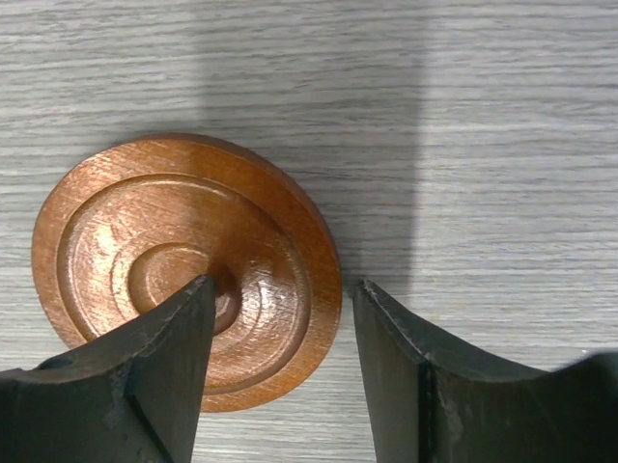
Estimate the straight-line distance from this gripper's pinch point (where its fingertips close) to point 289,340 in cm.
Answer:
2.1

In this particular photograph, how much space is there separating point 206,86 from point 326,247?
2.49 inches

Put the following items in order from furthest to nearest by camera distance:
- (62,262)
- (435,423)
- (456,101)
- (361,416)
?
(361,416)
(62,262)
(456,101)
(435,423)

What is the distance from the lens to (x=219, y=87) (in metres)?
0.13

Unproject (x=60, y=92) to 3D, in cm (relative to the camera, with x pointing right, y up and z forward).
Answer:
(-7.8, 4.4, 12.7)

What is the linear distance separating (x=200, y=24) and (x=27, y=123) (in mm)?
66

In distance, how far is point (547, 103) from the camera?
12.5 cm

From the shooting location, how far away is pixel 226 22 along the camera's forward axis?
0.12 m

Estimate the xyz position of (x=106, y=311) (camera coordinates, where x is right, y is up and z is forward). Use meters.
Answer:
(-0.076, -0.030, 0.154)

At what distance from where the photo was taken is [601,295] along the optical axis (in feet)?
0.49

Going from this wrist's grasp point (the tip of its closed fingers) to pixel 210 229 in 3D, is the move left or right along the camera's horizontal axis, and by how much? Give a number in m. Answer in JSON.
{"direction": "left", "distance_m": 0.023}

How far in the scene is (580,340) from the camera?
0.512 feet

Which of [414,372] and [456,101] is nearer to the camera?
[414,372]

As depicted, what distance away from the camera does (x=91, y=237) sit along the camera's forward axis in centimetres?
14.2

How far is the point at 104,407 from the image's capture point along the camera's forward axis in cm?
6.0

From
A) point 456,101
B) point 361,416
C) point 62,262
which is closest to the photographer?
point 456,101

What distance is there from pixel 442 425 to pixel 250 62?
0.11 m

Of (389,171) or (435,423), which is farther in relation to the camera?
(389,171)

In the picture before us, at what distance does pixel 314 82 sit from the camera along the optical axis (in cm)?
12.5

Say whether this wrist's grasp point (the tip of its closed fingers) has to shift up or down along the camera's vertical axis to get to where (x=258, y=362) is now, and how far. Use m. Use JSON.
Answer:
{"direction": "down", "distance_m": 0.030}

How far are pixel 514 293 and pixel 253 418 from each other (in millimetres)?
117

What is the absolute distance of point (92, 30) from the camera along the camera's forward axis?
0.12 metres

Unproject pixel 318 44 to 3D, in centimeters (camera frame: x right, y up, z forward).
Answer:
(0.3, 5.4, 12.1)

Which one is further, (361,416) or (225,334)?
(361,416)

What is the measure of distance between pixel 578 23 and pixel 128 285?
6.40 inches

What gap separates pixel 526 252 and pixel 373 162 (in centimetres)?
6.1

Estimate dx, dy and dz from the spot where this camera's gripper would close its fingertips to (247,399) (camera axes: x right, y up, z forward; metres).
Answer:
(-0.015, -0.048, 0.018)
